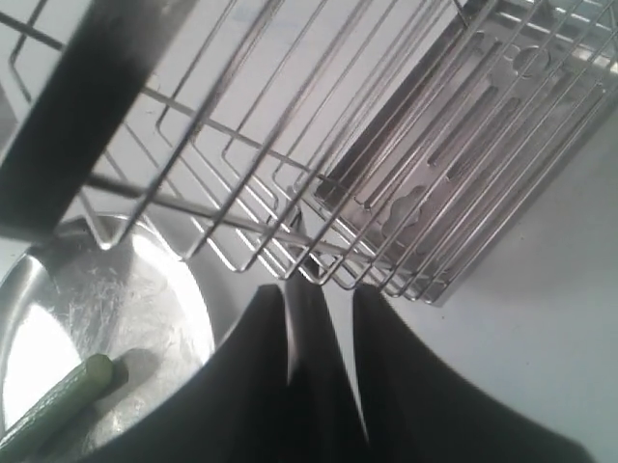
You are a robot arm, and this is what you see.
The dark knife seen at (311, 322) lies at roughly 10.1 cm from the camera.
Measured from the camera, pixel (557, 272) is 23.1 cm away.
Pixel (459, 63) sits 28.1 cm from the camera.
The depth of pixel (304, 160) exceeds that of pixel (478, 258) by 6.4 cm.
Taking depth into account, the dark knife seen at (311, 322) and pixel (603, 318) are 17.9 cm apart.
